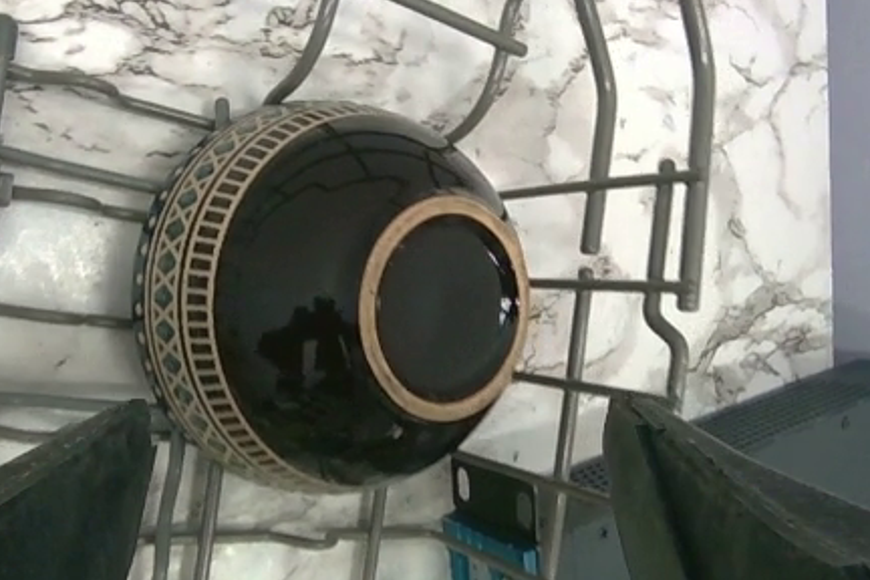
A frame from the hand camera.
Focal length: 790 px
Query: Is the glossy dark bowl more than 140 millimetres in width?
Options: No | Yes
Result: No
